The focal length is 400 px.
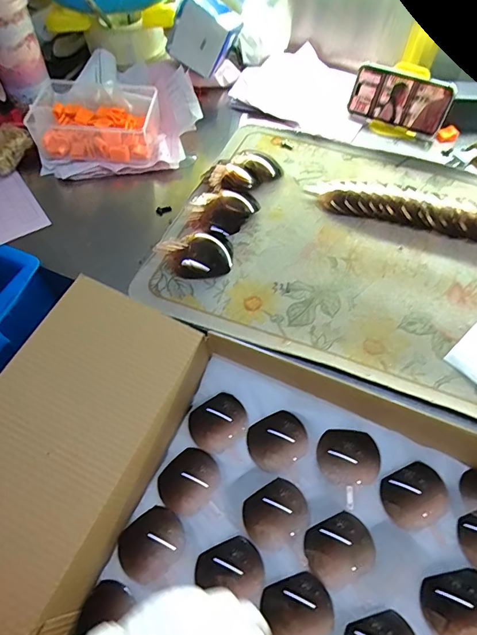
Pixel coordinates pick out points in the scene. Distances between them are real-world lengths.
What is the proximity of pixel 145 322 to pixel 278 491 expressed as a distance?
0.782 ft

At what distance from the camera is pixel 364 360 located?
1.417ft

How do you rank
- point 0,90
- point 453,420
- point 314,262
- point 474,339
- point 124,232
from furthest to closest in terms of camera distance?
point 0,90, point 124,232, point 314,262, point 474,339, point 453,420

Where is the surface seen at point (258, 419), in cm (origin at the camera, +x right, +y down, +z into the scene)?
(2.3, 11.7, 45.4)

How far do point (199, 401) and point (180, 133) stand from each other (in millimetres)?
444

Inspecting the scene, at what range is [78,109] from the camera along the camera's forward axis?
2.165ft

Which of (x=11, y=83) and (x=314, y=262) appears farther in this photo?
(x=11, y=83)

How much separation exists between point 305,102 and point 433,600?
76.6 centimetres

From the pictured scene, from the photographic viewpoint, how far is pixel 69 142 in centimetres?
61.6

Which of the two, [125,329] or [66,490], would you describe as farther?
[125,329]

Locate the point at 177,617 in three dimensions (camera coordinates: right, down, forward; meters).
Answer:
(-0.045, 0.222, 0.293)

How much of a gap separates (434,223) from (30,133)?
610 millimetres

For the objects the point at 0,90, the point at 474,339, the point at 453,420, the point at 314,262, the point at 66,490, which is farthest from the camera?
the point at 0,90

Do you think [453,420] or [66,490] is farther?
[453,420]

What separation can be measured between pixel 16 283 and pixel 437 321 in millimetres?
501

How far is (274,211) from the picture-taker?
0.557 metres

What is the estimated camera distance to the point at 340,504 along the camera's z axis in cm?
41.2

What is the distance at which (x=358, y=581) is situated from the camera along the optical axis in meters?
0.383

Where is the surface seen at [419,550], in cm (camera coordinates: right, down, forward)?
(18.0, 23.2, 39.3)

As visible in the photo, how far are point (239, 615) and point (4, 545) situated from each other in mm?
206

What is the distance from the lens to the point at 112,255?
0.674m

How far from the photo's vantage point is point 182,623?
11.38 inches

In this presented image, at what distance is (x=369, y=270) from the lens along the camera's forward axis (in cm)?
49.6
